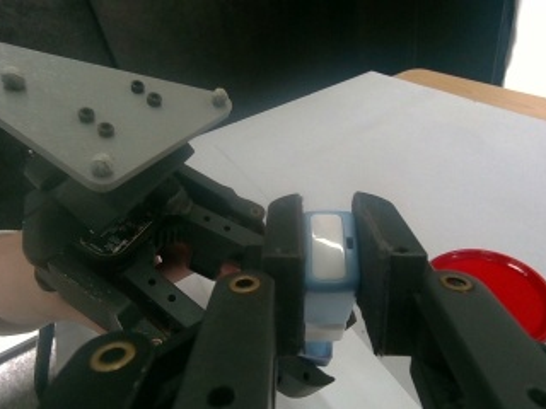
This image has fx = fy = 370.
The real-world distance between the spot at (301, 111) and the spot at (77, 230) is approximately 41.9cm.
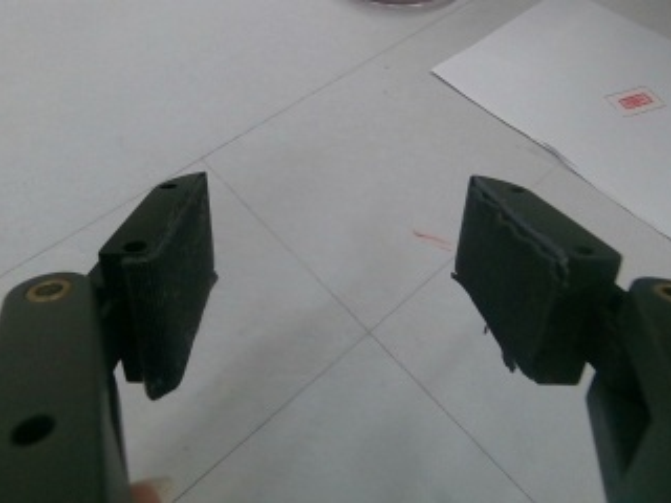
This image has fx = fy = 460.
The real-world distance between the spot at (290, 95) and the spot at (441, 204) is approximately 8.0cm.
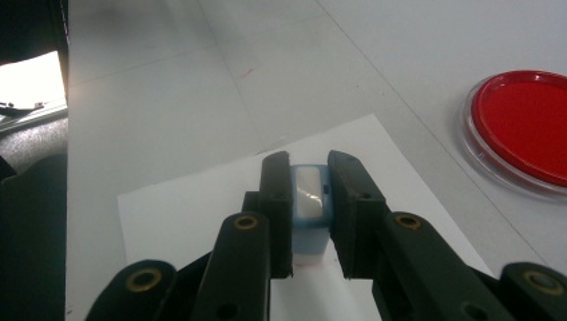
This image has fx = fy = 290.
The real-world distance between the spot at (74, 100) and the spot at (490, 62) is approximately 28.1cm.
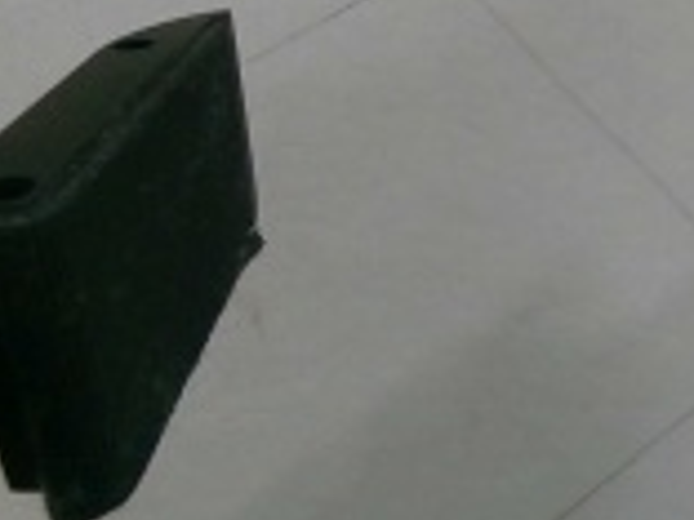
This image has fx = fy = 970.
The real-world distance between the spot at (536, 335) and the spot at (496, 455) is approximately 1.8cm.
